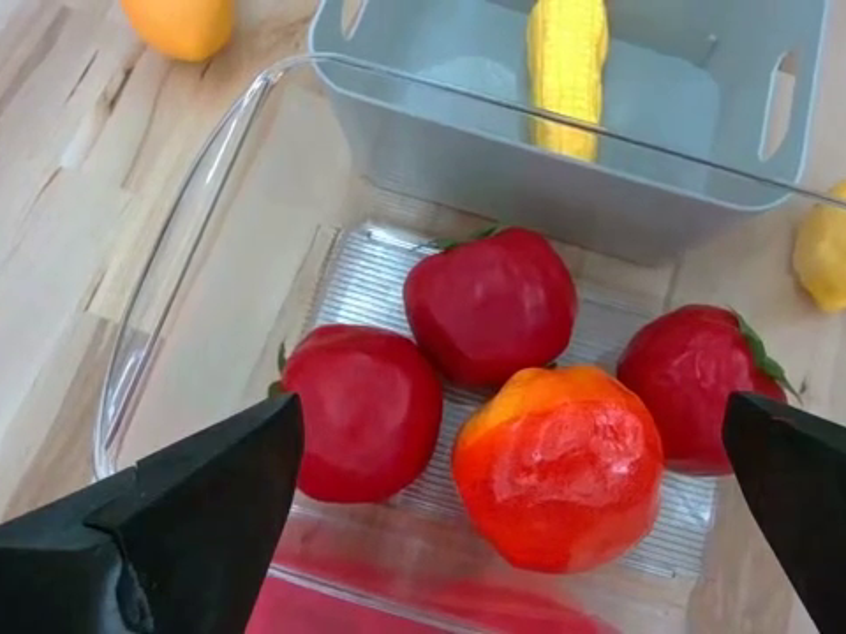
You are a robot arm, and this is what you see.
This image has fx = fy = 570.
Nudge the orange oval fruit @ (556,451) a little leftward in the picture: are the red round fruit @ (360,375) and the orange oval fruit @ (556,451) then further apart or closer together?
closer together
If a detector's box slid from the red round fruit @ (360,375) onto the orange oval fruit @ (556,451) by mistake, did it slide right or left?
right
